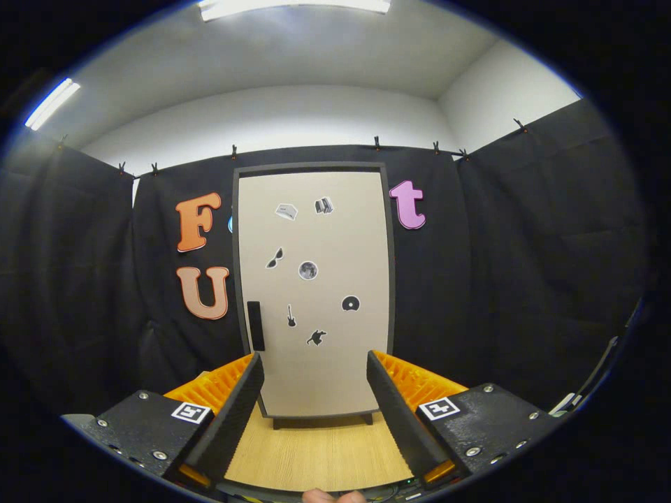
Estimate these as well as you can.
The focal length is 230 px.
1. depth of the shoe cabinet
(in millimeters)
521 millimetres, roughly.
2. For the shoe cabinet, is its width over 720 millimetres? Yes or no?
no
